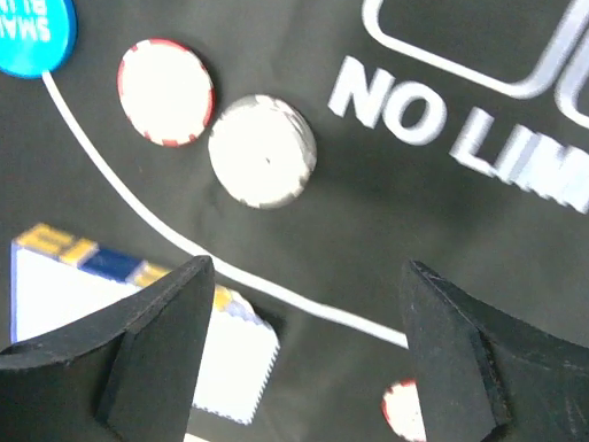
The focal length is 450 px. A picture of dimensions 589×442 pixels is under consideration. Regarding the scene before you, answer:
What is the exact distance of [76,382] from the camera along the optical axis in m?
0.065

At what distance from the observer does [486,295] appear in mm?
204

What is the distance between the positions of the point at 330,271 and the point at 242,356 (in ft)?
0.199

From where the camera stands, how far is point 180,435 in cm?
11.7

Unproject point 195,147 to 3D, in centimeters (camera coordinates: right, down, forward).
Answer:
(-4.4, -3.3, 20.2)

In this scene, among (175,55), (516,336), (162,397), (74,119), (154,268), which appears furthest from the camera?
(154,268)

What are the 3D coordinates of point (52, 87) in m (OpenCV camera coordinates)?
(-0.108, -0.059, 0.203)

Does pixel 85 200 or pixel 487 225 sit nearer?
pixel 487 225

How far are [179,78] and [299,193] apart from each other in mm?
68

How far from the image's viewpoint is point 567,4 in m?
0.149

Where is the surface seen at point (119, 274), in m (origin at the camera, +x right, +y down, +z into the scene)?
(-0.084, 0.026, 0.222)

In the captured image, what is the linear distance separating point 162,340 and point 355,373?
0.161 m

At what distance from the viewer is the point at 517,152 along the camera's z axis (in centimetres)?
17.4

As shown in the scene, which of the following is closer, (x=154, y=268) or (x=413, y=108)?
(x=413, y=108)

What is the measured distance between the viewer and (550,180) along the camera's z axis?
0.176 meters

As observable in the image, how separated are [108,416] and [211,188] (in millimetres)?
142

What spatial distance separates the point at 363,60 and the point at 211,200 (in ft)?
0.303

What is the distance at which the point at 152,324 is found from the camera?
0.310ft

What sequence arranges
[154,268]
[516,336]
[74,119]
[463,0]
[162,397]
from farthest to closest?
[154,268]
[74,119]
[463,0]
[162,397]
[516,336]

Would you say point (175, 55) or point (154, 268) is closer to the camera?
point (175, 55)

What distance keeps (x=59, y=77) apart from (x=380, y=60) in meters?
0.140

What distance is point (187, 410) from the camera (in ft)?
0.402

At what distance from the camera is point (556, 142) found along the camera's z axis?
0.169m
